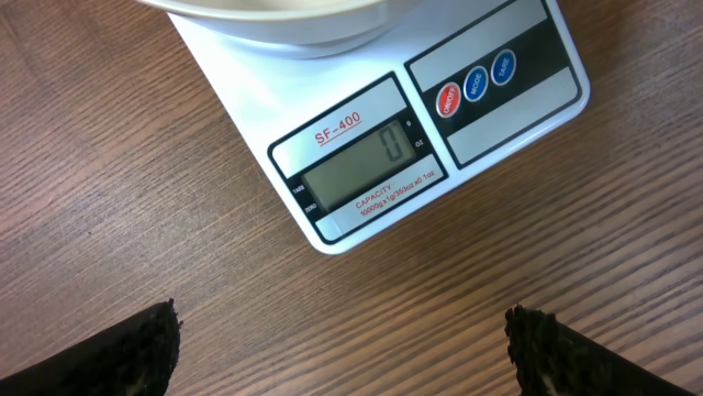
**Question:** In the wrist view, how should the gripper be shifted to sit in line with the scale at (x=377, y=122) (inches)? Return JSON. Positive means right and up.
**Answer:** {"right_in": 0.5, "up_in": 1.3}

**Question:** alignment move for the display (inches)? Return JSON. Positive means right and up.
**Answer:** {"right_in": 0.5, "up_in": 0.7}

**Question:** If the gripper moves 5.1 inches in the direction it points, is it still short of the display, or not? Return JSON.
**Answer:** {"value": false}

